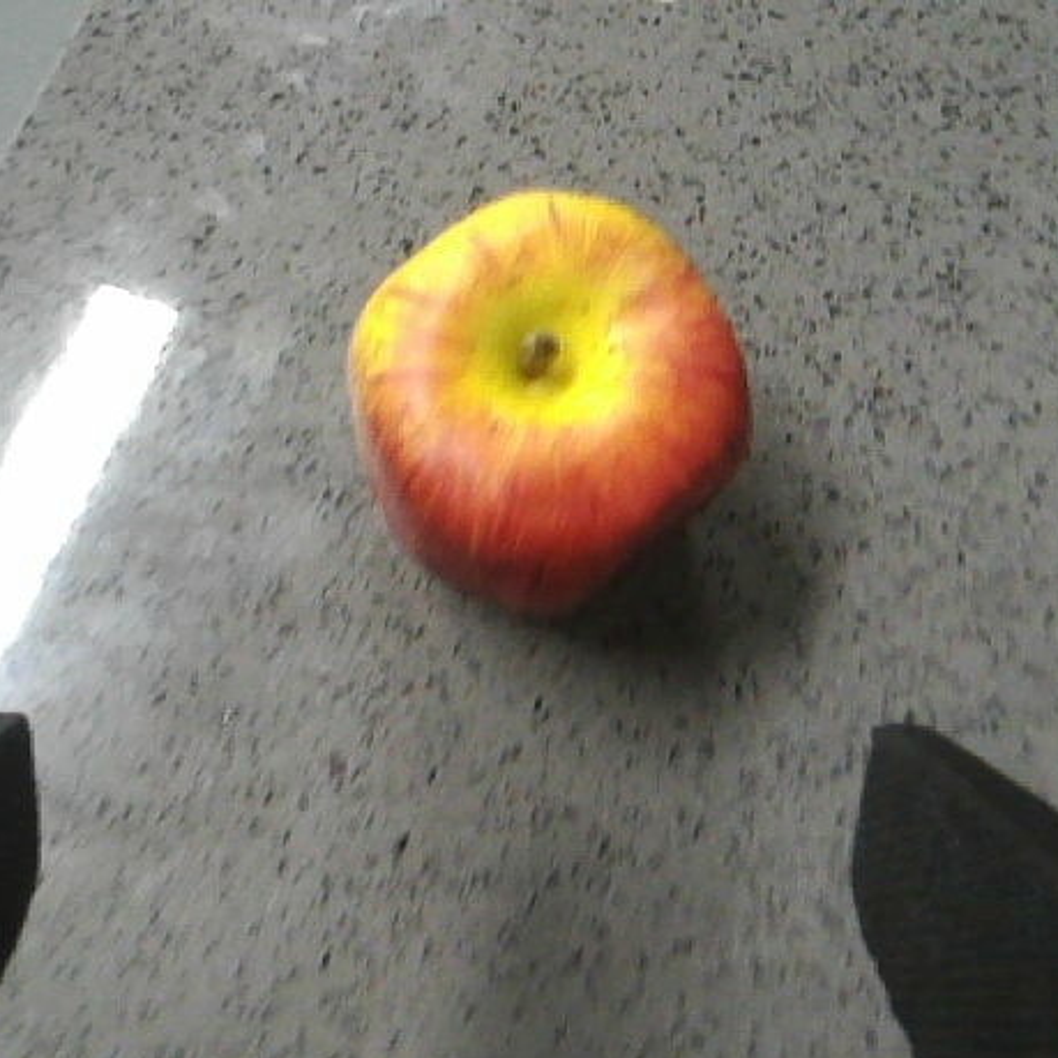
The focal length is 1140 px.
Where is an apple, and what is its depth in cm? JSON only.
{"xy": [549, 379], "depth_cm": 18.1}
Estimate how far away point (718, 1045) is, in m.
0.212
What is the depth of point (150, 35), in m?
0.281
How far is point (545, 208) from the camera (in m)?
0.182
